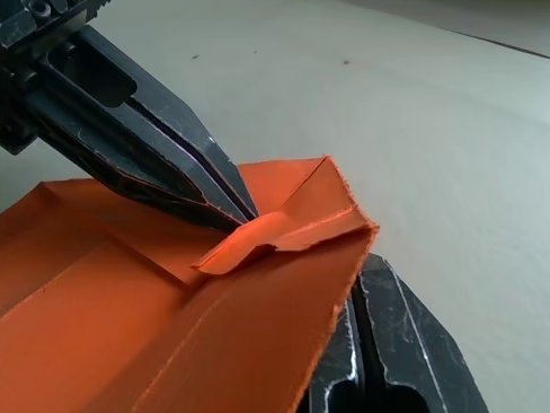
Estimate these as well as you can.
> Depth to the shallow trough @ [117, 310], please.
~13.4 cm
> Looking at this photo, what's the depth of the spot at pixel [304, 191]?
~15.2 cm
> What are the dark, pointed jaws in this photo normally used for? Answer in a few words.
Gripping and holding things
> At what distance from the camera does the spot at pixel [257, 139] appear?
~17.6 cm
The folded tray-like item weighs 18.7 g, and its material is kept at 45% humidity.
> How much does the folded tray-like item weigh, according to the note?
The folded tray-like item weighs 18.7 g.
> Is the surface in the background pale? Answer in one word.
Yes
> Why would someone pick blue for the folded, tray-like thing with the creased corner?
The folded, tray-like thing isn't blue; it's orange.
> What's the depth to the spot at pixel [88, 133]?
~12.3 cm
